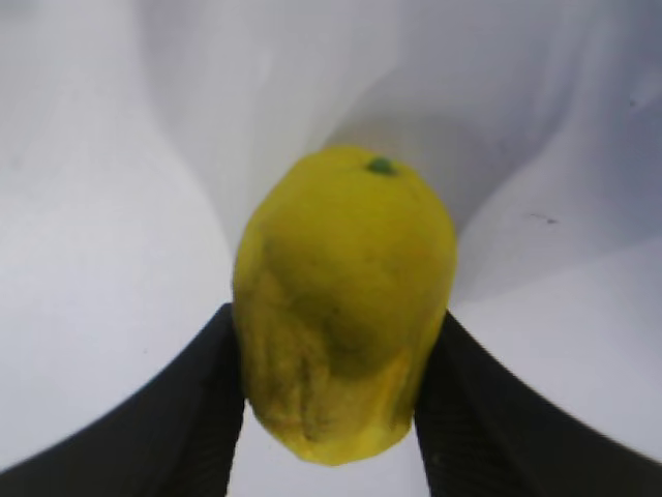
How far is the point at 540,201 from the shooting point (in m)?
0.118

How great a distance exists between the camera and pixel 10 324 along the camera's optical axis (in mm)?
140

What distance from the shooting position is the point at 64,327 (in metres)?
0.141

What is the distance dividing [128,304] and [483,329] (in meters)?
0.095

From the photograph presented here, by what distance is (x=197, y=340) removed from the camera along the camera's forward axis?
97mm

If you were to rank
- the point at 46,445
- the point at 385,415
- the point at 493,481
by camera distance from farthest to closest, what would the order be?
the point at 46,445, the point at 385,415, the point at 493,481

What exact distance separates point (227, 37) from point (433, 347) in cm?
7.3

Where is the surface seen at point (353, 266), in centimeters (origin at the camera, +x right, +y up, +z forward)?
(0.3, -0.6, 8.0)

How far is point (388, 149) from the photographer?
0.113 m

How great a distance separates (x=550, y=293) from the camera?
130mm

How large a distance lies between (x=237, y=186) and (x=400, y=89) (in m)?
0.043

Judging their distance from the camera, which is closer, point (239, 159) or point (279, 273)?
point (279, 273)

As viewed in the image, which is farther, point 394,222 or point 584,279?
point 584,279

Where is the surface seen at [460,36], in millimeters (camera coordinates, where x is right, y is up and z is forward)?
(25, 38, 101)

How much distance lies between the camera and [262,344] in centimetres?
9.0

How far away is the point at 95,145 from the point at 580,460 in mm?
109

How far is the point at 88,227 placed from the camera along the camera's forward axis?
12.5 cm

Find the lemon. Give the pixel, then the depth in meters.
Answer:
[347,300], 0.080 meters
